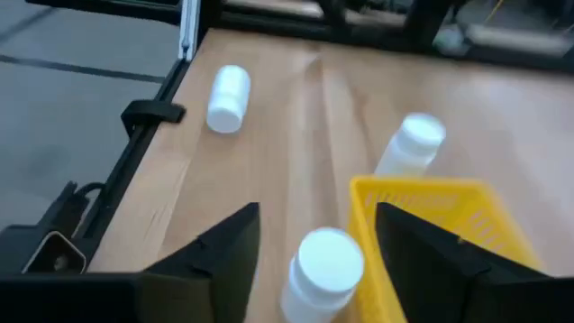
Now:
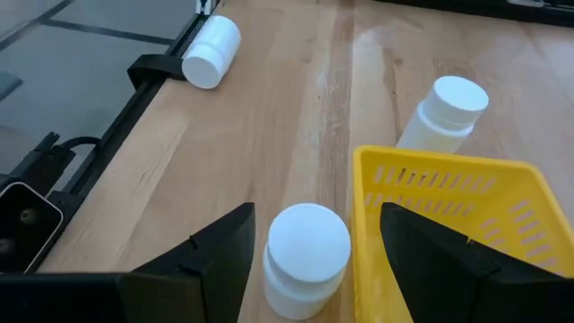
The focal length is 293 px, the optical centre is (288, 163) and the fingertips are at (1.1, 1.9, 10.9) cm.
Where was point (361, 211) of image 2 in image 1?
[365, 231]
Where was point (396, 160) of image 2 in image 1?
[382, 186]
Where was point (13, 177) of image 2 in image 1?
[47, 227]
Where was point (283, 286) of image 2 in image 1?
[306, 296]
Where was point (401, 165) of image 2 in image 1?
[385, 190]
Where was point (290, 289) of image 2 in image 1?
[312, 298]
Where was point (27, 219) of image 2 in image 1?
[59, 266]
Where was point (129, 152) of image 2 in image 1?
[136, 195]
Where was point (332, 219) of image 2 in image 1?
[342, 242]
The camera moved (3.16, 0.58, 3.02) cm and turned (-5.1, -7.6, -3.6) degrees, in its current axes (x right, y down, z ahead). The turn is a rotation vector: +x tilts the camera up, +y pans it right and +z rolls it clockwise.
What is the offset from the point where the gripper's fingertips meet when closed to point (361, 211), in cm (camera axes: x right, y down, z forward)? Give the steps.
In image 1: (365, 231)
Lens distortion: small
With the camera's turn undone = (365, 231) rotated by (5.1, 7.6, 3.6) degrees = (403, 212)
Parallax in x = 403 − 361 = 42 px
Pixels from centre = 403 − 288 = 115 px
Depth = (focal length × move right − pixels from centre × move ahead) ÷ parallax = (293 × 3.16 − 115 × 3.02) ÷ 42 = (925.88 − 347.3) ÷ 42 = 578.58 ÷ 42 = 13.8 cm
Right of the camera = (x − centre x) × depth ÷ focal length = (361 − 288) × 13.8 ÷ 293 = 3.4 cm
Down from the camera = (y − centre y) × depth ÷ focal length = (211 − 163) × 13.8 ÷ 293 = 2.3 cm
Offset = (right, down, depth) − fingertips = (3.4, 2.3, 13.8) − (1.1, 1.9, 10.9) = (2.3, 0.4, 2.9) cm
Is that point where the fingertips would close? no
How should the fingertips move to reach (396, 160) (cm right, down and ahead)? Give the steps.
In image 1: (382, 186)
Lens distortion: small
With the camera's turn undone = (382, 186) rotated by (5.1, 7.6, 3.6) degrees = (426, 168)
Parallax in x = 426 − 396 = 30 px
Pixels from centre = 426 − 288 = 138 px
Depth = (focal length × move right − pixels from centre × move ahead) ÷ parallax = (293 × 3.16 − 138 × 3.02) ÷ 30 = (925.88 − 416.76) ÷ 30 = 509.12 ÷ 30 = 17.0 cm
Right of the camera = (x − centre x) × depth ÷ focal length = (396 − 288) × 17.0 ÷ 293 = 6.3 cm
Down from the camera = (y − centre y) × depth ÷ focal length = (160 − 163) × 17.0 ÷ 293 = -0.2 cm
Offset = (right, down, depth) − fingertips = (6.3, -0.2, 17.0) − (1.1, 1.9, 10.9) = (5.2, -2.1, 6.1) cm
Is that point where the fingertips would close? no
